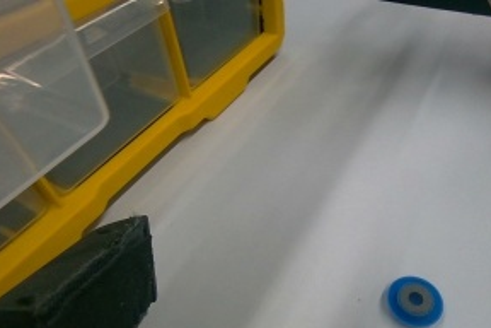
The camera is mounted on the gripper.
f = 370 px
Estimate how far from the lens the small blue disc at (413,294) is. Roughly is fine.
The small blue disc at (413,294) sits about 0.20 metres away.
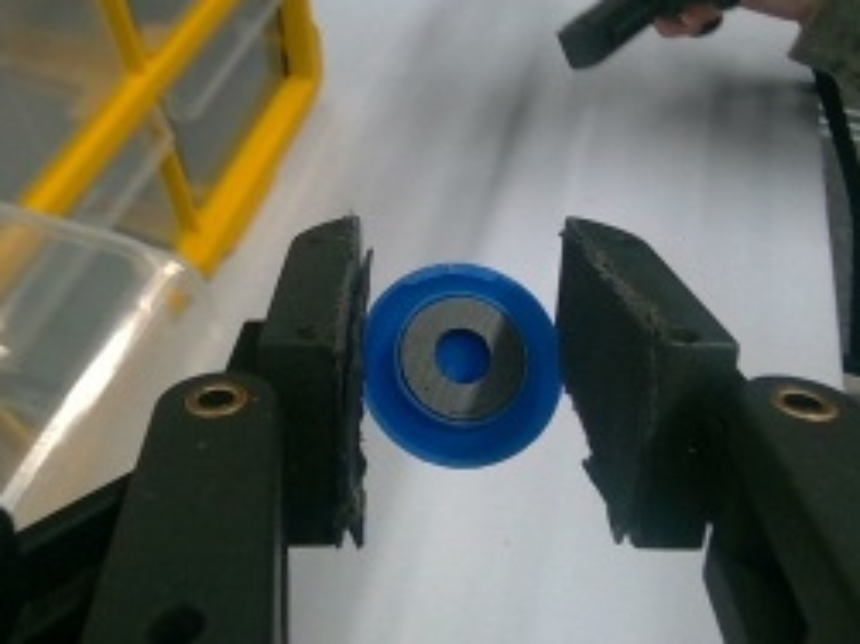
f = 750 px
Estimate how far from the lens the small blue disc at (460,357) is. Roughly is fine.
The small blue disc at (460,357) sits about 0.09 metres away.
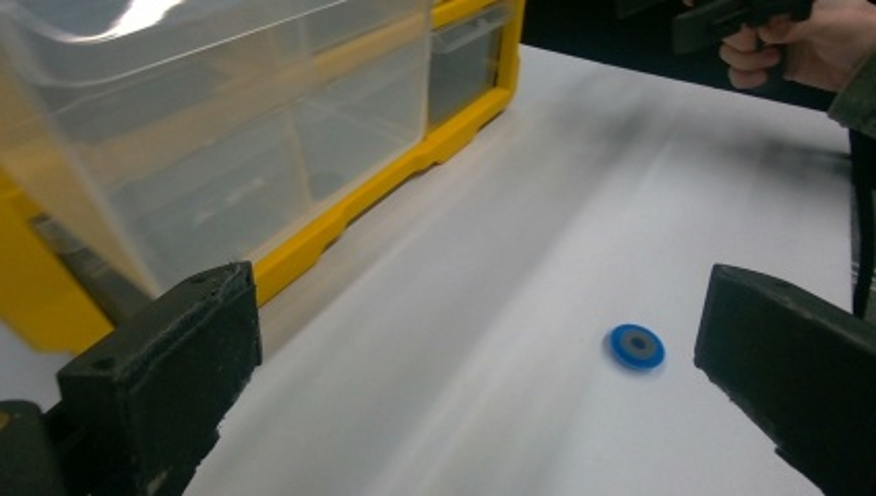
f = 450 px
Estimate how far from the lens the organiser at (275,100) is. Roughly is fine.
The organiser at (275,100) sits about 0.22 metres away.
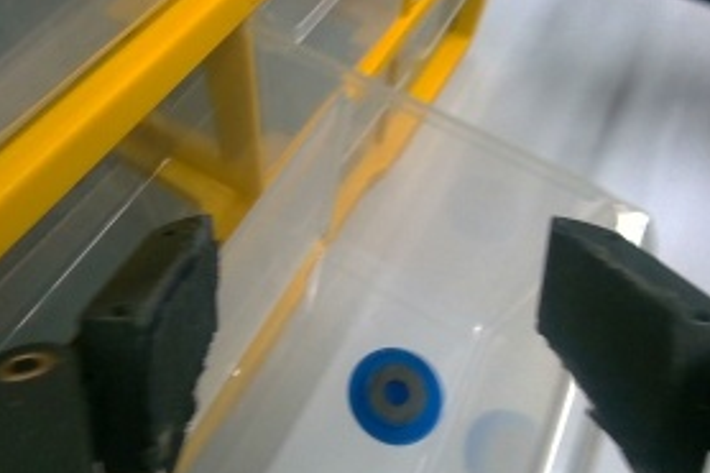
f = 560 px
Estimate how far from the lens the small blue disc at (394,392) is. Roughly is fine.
The small blue disc at (394,392) sits about 0.17 metres away.
